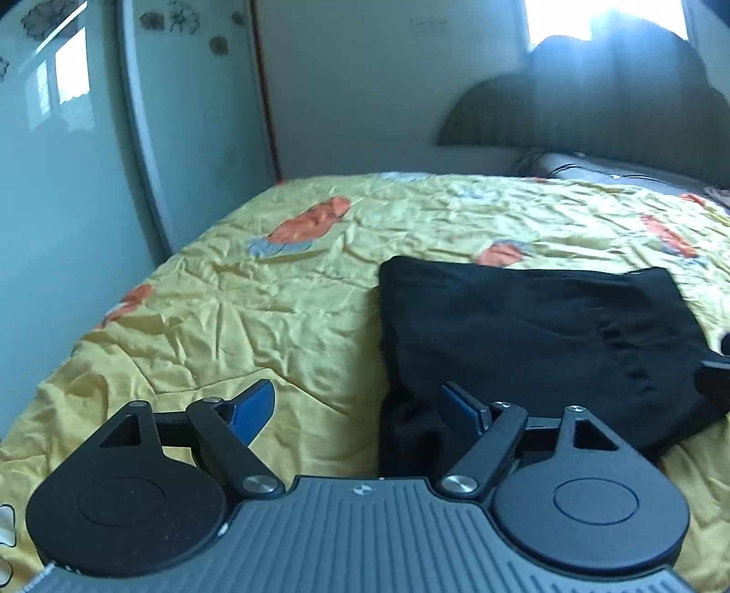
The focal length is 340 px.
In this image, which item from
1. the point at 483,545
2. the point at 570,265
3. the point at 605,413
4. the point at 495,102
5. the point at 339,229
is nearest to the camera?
the point at 483,545

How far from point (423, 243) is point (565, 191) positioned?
40.7cm

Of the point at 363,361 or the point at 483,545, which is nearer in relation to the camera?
the point at 483,545

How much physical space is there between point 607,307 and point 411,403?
0.185m

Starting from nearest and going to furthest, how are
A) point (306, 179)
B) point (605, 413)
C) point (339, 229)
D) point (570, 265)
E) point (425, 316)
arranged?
1. point (605, 413)
2. point (425, 316)
3. point (570, 265)
4. point (339, 229)
5. point (306, 179)

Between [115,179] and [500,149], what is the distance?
54.83 inches

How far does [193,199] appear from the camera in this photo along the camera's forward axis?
94.0 centimetres

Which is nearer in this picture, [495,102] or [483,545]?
[483,545]

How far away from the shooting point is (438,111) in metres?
1.229

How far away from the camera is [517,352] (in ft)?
0.652

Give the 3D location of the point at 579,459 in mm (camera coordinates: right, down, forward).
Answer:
(51, 35, 61)

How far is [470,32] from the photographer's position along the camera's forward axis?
1011mm

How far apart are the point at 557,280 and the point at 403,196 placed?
1.197ft

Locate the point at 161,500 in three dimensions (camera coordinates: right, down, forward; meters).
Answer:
(-0.038, 0.037, 0.049)

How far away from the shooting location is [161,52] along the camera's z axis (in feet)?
2.148

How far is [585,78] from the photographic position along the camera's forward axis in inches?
37.47

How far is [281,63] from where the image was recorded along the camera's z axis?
1204 millimetres

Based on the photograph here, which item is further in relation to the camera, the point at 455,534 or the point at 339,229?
the point at 339,229

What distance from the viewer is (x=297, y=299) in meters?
0.312

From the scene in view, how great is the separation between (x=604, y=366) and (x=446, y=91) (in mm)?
1373

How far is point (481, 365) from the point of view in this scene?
18.9 cm

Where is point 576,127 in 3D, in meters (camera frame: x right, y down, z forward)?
(0.920, -0.762, 1.086)

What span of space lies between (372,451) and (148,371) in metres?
0.193
